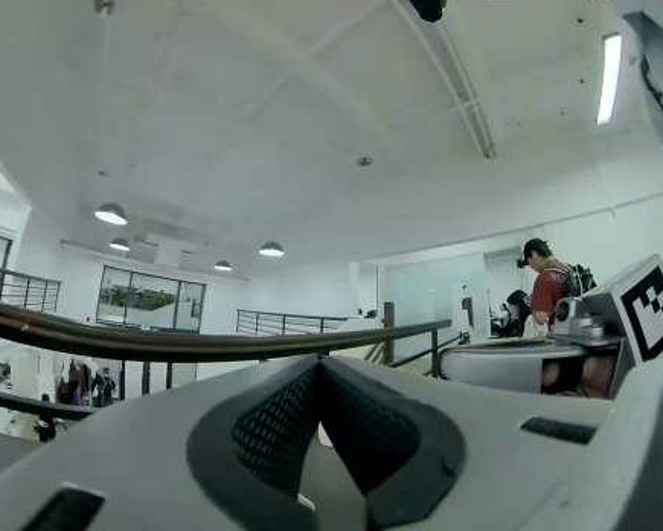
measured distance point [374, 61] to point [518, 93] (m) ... 1.80
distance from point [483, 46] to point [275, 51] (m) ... 2.11
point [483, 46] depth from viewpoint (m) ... 1.39
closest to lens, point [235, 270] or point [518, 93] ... point [518, 93]
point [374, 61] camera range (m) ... 1.86
